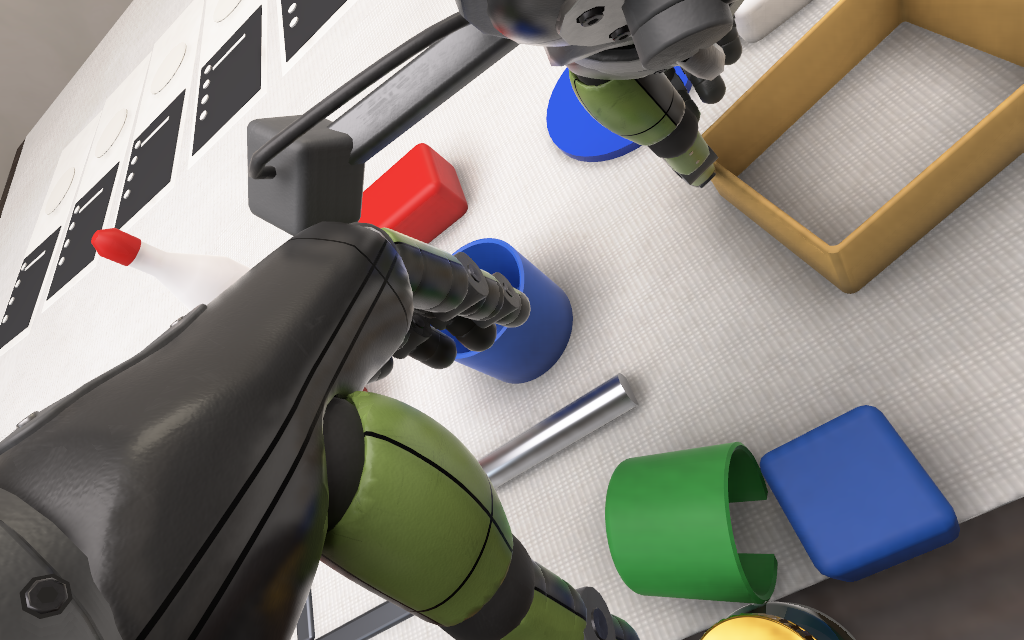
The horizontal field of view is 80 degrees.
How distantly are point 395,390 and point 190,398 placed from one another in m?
0.38

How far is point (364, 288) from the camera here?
0.390 ft

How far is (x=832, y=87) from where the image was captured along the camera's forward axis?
334 millimetres

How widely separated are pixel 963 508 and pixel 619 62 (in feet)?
0.72

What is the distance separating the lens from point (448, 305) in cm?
17.4

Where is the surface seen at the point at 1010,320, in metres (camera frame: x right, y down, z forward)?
(0.204, 0.000, 0.250)

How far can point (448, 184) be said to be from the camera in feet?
1.52

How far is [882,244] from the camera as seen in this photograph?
10.54 inches

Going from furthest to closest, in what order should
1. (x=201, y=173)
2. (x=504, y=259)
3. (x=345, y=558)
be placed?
(x=201, y=173), (x=504, y=259), (x=345, y=558)

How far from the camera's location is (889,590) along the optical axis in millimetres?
245

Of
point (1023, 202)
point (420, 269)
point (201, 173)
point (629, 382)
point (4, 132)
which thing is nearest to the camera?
point (420, 269)

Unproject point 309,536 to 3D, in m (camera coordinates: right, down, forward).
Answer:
(-0.027, 0.029, 0.083)

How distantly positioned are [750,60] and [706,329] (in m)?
0.17

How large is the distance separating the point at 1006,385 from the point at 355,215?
0.843 feet

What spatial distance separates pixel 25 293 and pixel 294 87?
759 mm

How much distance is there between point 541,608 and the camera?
0.409 feet

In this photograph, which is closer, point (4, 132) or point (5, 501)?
point (5, 501)

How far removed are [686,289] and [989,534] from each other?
0.554ft

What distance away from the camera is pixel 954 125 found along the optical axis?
0.29m

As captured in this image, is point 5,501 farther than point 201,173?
No

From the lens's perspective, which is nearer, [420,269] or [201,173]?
[420,269]

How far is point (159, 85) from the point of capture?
110.0cm

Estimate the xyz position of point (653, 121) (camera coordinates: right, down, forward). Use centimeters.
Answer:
(5.4, -7.6, 23.4)
